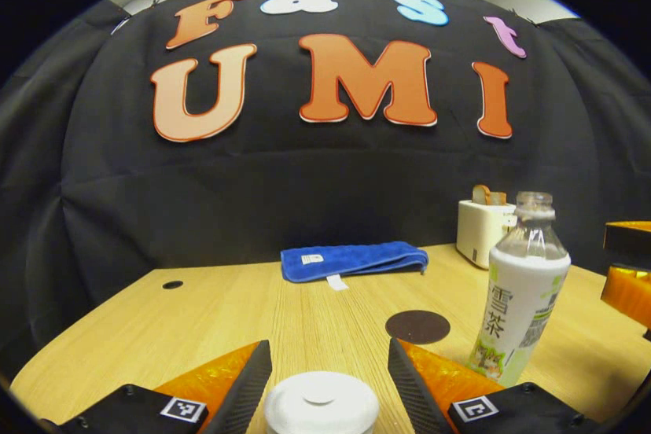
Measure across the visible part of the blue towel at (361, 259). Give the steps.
Actual span: about 34.7 cm
Edge pixels: (282, 266), (426, 254)
Span in the image = sqrt((426 - 282)^2 + (266 - 254)^2) = 144 px
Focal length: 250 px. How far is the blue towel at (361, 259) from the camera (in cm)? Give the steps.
Distance = focal length * actual span / span in the image = 250 * 34.7 / 144 = 60.2 cm
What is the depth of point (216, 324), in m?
0.37
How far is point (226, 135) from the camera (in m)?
0.55
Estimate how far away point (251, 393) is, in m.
0.10
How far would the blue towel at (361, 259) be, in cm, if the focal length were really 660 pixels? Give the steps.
Distance = focal length * actual span / span in the image = 660 * 34.7 / 144 = 159.0 cm
